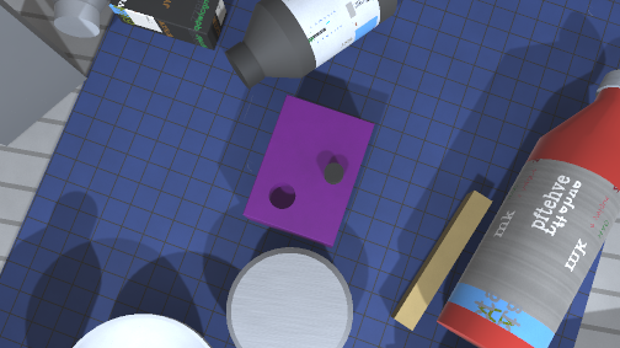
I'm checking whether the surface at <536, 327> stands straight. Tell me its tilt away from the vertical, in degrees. 70 deg
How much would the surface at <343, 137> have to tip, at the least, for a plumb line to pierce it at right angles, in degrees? 0 deg
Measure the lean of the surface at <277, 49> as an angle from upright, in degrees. 43 deg
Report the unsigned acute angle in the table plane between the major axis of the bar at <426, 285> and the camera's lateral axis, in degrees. 57 deg
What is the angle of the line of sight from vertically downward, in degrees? 12 deg
